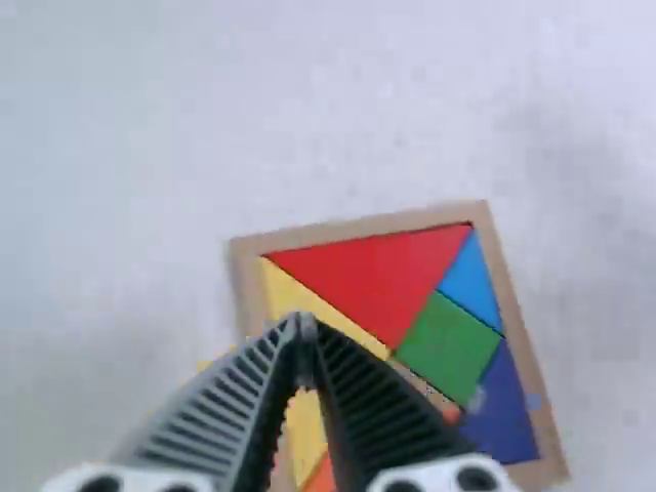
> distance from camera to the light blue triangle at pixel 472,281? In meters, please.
Approximately 0.199 m
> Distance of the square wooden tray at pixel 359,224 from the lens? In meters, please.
Approximately 0.205 m
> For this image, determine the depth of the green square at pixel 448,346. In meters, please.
Approximately 0.191 m
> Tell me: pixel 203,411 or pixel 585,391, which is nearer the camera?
Pixel 203,411
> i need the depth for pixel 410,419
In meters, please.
Approximately 0.089 m
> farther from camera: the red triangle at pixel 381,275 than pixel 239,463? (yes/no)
Yes
